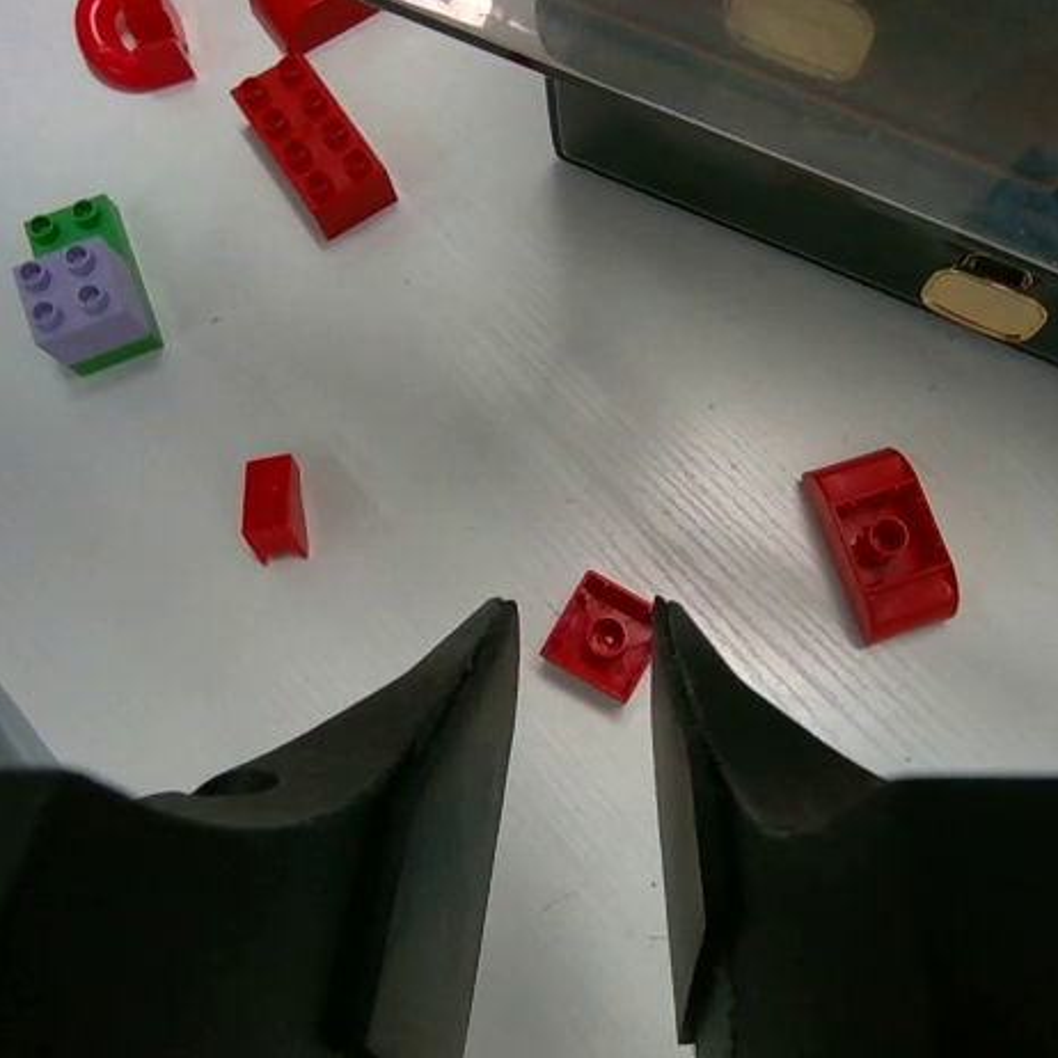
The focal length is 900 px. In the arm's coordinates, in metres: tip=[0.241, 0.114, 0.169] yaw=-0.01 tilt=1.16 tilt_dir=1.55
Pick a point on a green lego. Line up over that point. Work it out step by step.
Green lego: pixel (95, 216)
Going straight down, the gripper lands at: (591, 698)
Gap right in the picture: about -0.187 m
Gap up in the picture: about 0.172 m
Picture right, in the arm's axes = (cos(yaw), sin(yaw)) = (cos(-0.01), sin(-0.01)) = (1.000, -0.010)
Picture up, in the arm's axes = (-sin(yaw), cos(yaw)) = (0.010, 1.000)
Move = gap right * picture right + gap up * picture up = -0.187 * (1.000, -0.010) + 0.172 * (0.010, 1.000) = (-0.185, 0.174) m
Goal = tip + move = (0.241, 0.114) + (-0.185, 0.174) = (0.056, 0.288) m
Distance to move = sqrt((-0.185)^2 + 0.174^2) = 0.254 m
Lined up before moving (within 0.02 m)? 0.254 >= 0.02, so no
